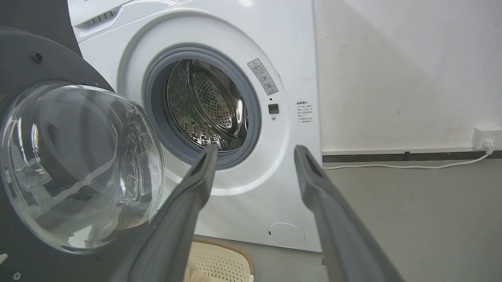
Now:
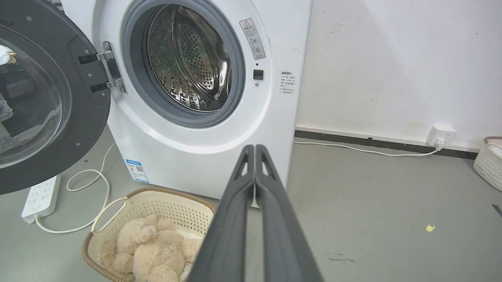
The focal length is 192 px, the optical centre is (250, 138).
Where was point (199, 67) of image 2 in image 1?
[216, 109]
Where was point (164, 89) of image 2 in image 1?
[186, 135]
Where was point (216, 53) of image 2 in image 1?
[230, 94]
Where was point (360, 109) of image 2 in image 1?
[388, 122]
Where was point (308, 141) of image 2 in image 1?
[338, 165]
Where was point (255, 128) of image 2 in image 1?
[280, 161]
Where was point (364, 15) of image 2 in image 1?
[369, 32]
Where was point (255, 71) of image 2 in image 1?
[269, 106]
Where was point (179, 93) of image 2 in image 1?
[201, 136]
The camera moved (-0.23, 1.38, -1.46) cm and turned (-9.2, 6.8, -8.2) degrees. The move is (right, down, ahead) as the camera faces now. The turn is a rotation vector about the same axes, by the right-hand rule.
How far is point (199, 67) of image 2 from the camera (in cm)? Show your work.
Same point in image 1: (216, 109)
Lens distortion: small
Corrected for the turn = (216, 109) rotated by (9.2, -6.8, 8.2) degrees = (197, 68)
Parallax in x = 197 - 199 = -2 px, too small to triangulate
Depth ≈ 80.7 cm
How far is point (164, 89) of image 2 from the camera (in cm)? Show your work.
Same point in image 1: (186, 135)
Lens distortion: small
Corrected for the turn = (186, 135) rotated by (9.2, -6.8, 8.2) degrees = (161, 91)
Parallax in x = 161 - 164 = -3 px, too small to triangulate
Depth ≈ 62.4 cm
